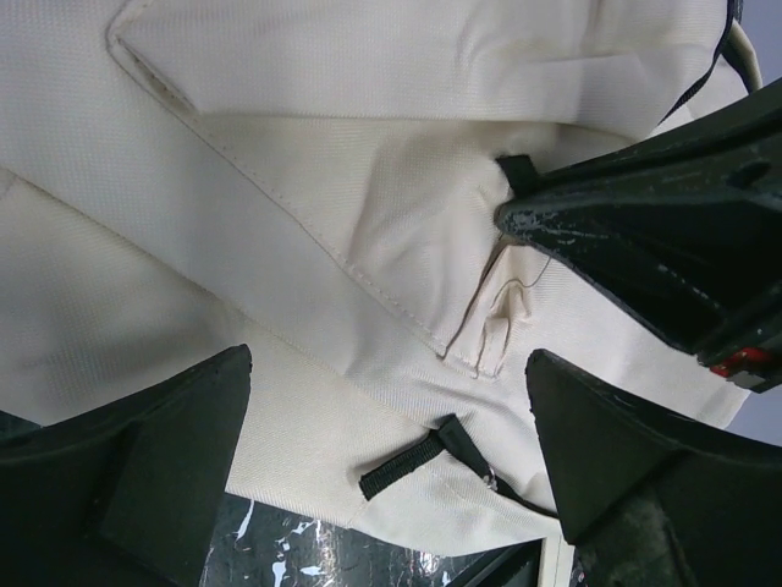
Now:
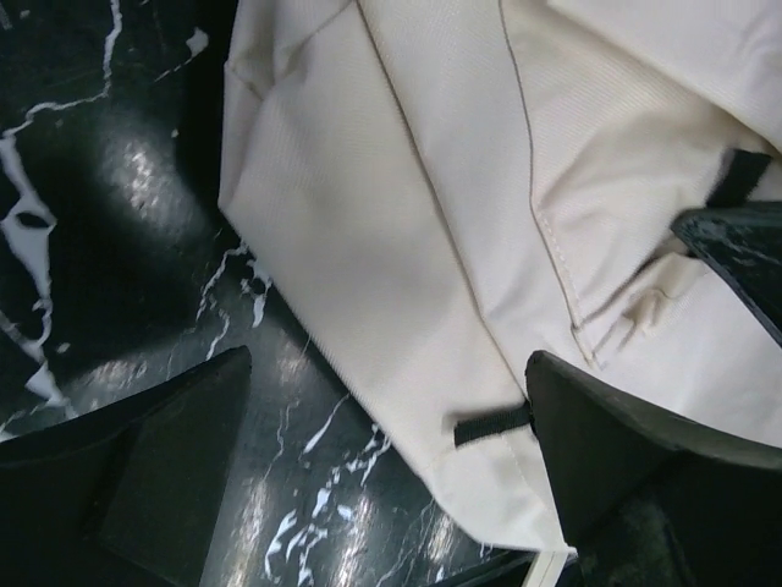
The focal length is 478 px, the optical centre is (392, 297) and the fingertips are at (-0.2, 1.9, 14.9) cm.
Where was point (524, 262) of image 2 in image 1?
[360, 315]
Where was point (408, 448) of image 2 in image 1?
[323, 512]
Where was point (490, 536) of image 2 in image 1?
[454, 549]
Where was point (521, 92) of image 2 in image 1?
[250, 181]
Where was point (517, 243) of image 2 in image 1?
[343, 302]
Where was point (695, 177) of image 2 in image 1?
[487, 180]
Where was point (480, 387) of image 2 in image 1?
[376, 434]
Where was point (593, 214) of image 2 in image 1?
[406, 250]
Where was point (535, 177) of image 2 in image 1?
[323, 243]
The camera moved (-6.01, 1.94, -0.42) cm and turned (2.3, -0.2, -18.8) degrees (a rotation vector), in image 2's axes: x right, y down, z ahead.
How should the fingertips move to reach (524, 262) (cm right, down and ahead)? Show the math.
Match in image 1: (360, 315)
Lens distortion: small
With the camera's turn undone = (360, 315) rotated by (-2.3, 0.2, 18.8) degrees = (354, 323)
Parallax in x = 354 − 524 = -170 px
Pixels from centre = 354 − 392 = -38 px
Depth = (focal length × move right − pixels from centre × move ahead) / parallax = (478 × (-6.01) − (-38) × (-0.42)) / (-170) = (-2872.78 − 15.96) / (-170) = -2888.74 / (-170) = 17.0 cm
Right of the camera = (x − centre x) × depth / focal length = (524 − 392) × 17.0 / 478 = 4.7 cm
Down from the camera = (y − centre y) × depth / focal length = (262 − 297) × 17.0 / 478 = -1.2 cm
Offset = (right, down, depth) − fingertips = (4.7, -1.2, 17.0) − (-0.2, 1.9, 14.9) = (4.9, -3.1, 2.1) cm
If I closed now, would that point be between the fingertips? no
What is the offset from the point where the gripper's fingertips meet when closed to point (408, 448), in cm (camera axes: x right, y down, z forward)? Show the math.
Match in image 1: (323, 512)
Lens distortion: small
With the camera's turn undone = (323, 512) rotated by (-2.3, 0.2, 18.8) degrees = (254, 501)
Parallax in x = 254 − 408 = -154 px
Pixels from centre = 254 − 392 = -138 px
Depth = (focal length × move right − pixels from centre × move ahead) / parallax = (478 × (-6.01) − (-138) × (-0.42)) / (-154) = (-2872.78 − 57.96) / (-154) = -2930.74 / (-154) = 19.0 cm
Right of the camera = (x − centre x) × depth / focal length = (408 − 392) × 19.0 / 478 = 0.6 cm
Down from the camera = (y − centre y) × depth / focal length = (448 − 297) × 19.0 / 478 = 6.0 cm
Offset = (right, down, depth) − fingertips = (0.6, 6.0, 19.0) − (-0.2, 1.9, 14.9) = (0.8, 4.1, 4.1) cm
If I closed now, would that point be between the fingertips? no
